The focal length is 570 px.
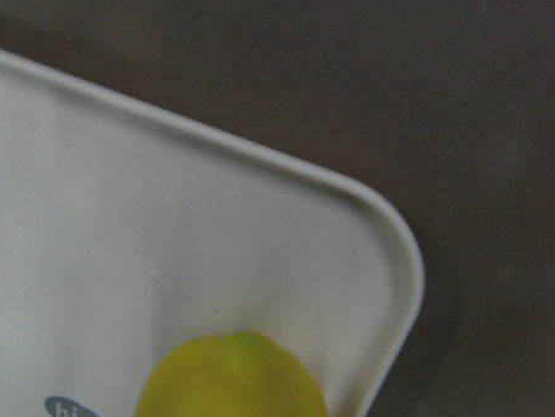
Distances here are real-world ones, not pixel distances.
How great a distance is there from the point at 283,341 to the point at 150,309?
0.05m

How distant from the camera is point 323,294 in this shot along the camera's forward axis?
0.19 metres

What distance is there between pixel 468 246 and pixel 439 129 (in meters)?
0.04

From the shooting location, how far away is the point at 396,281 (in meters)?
0.19

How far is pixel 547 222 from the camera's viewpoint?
173 millimetres

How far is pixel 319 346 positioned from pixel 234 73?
9.7 cm

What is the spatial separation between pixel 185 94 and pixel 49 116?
2.00 inches

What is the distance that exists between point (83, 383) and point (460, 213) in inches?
6.36

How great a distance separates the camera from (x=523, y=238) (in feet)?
0.58

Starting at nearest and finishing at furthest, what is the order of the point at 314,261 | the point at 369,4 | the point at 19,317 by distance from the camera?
the point at 369,4 → the point at 314,261 → the point at 19,317

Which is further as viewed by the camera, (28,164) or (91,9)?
(28,164)

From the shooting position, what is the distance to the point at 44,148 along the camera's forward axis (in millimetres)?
198

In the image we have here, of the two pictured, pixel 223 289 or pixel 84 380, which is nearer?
pixel 223 289

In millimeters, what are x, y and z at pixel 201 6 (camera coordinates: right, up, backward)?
(-23, 62, -174)

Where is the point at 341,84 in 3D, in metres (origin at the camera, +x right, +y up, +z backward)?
(0.019, 0.037, -0.173)

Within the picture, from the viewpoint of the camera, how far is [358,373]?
197 millimetres

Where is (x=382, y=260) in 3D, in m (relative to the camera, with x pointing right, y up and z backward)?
(0.034, -0.017, -0.186)

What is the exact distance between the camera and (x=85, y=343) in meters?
0.22

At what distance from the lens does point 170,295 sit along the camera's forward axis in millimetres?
207

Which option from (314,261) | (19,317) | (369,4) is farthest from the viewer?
(19,317)

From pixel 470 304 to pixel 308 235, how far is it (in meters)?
0.06

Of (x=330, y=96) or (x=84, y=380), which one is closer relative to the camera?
(x=330, y=96)

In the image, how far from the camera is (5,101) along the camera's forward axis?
19.6 cm
